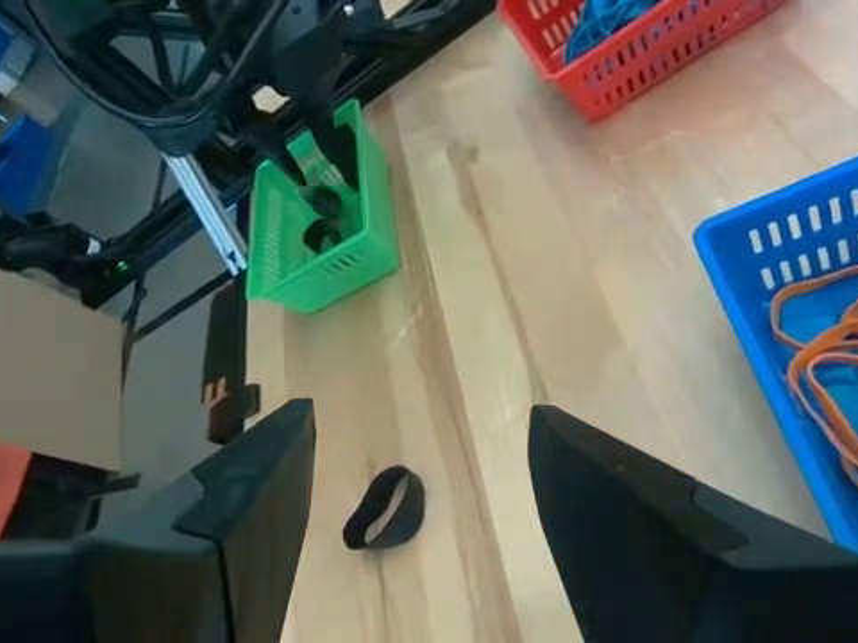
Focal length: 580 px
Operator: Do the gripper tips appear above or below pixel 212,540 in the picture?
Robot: In the picture, the gripper tips are above pixel 212,540.
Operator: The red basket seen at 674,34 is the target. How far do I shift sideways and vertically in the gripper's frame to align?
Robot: In the tool frame, pointing the fingers straight at the red basket seen at 674,34 calls for a shift of 16.1 cm right and 9.7 cm up.
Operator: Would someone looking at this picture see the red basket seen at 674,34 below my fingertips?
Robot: Nope.
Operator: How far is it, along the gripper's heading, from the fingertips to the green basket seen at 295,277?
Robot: Around 30.9 cm to go.
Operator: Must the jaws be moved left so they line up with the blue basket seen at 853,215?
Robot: nope
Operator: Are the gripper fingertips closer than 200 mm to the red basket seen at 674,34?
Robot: nope
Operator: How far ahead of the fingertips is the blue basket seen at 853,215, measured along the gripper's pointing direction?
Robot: I'd say 13.3 cm.
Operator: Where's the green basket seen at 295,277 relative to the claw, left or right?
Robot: Easy: left.
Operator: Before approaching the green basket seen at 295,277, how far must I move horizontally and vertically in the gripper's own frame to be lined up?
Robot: Move the gripper 6.5 cm left and 5.8 cm down.
